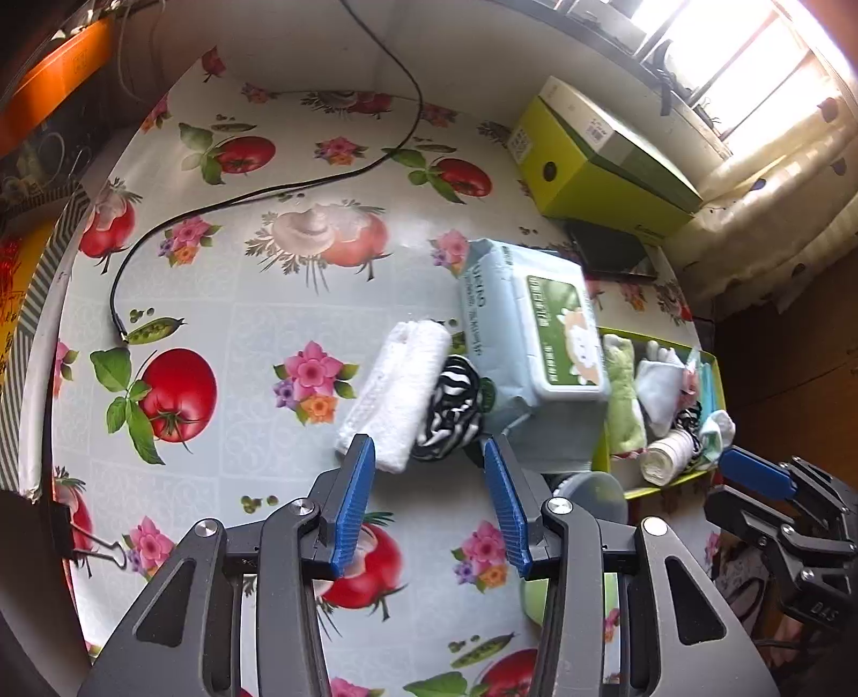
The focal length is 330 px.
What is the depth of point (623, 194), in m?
0.315
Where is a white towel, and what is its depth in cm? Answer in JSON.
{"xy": [389, 410], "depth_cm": 19.9}
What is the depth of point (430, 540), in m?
0.205
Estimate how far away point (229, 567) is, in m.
0.061
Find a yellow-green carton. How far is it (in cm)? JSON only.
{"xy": [567, 185], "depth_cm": 30.4}
